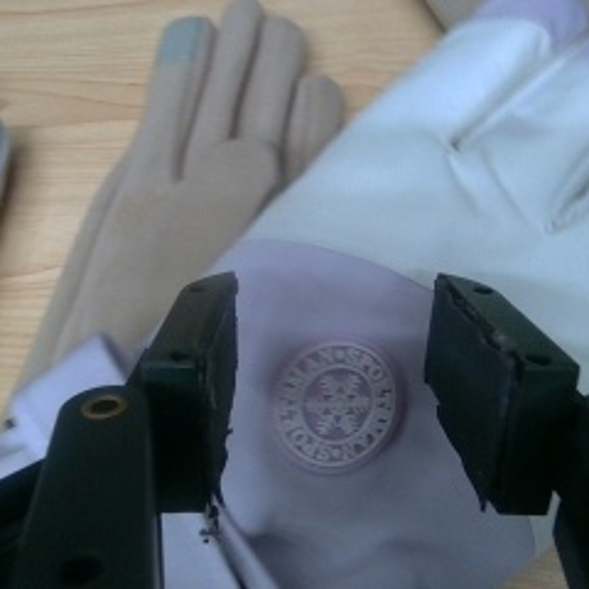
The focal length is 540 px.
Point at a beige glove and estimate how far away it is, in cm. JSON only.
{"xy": [244, 116], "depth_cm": 18.0}
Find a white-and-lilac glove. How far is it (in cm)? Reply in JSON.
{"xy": [533, 173], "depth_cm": 12.3}
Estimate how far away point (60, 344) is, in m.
0.180
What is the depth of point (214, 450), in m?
0.077
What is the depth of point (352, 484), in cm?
11.6
